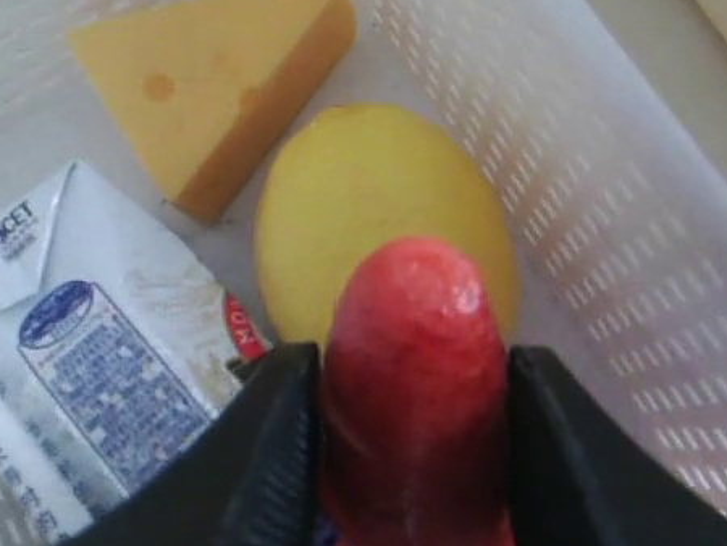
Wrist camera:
> i need the depth for the small blue-white carton seen at (75,340)
Roughly is fine. Write numbers in words.
fifteen centimetres
> For this image, determine the depth of pixel (42,49). Roughly is fine. Write numbers in words.
twenty centimetres
> I'm trying to figure out if the yellow lemon seen at (382,220) or the red sausage seen at (417,404) is closer to the camera. Which?
the red sausage
> Pixel (438,438) nearer to the lens than pixel (635,217)? Reply YES or NO.
YES
